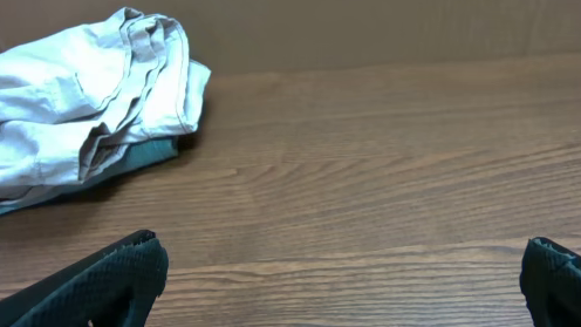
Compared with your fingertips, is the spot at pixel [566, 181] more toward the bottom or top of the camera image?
Top

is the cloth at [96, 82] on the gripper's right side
No

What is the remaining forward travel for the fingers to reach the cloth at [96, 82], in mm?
About 307 mm

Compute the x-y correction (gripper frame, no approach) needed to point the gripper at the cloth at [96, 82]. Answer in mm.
Left: 264 mm, down: 72 mm

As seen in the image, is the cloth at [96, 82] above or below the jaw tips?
Above

